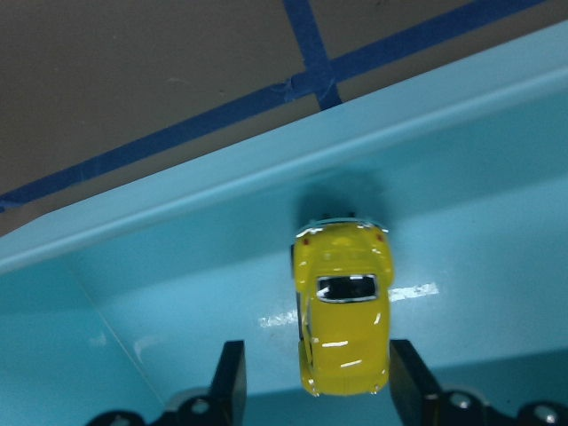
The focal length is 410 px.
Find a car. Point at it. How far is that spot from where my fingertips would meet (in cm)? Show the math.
Where the fingertips would meet: at (317, 364), depth ≈ 16.0 cm
Car: at (342, 259), depth ≈ 16.7 cm
Forward = object depth - fingertip depth = 16.7 - 16.0 = 0.7 cm
Right of the fingertips ≈ 1.1 cm
Down from the fingertips ≈ -4.0 cm
Distance = √(forward² + right² + down²) = √(0.7² + 1.1² + (-4.0)²) = 4.2 cm
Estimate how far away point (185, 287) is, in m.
0.245
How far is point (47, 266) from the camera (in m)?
0.242
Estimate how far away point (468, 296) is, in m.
0.212
